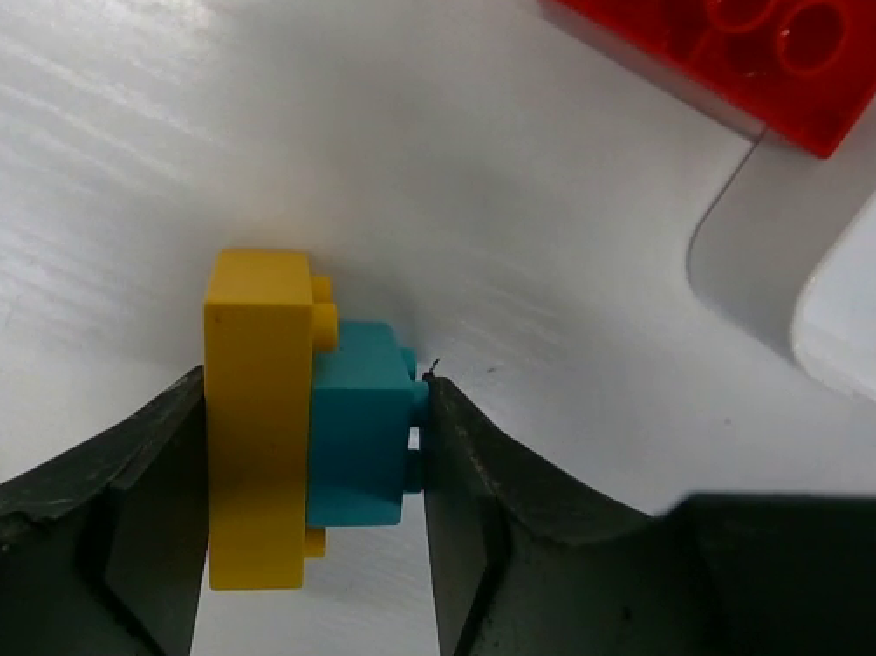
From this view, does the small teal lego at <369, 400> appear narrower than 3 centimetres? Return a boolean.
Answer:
True
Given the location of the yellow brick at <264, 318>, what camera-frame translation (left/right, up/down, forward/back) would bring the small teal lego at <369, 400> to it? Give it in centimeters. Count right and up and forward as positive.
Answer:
(-1.8, 1.5, -0.8)
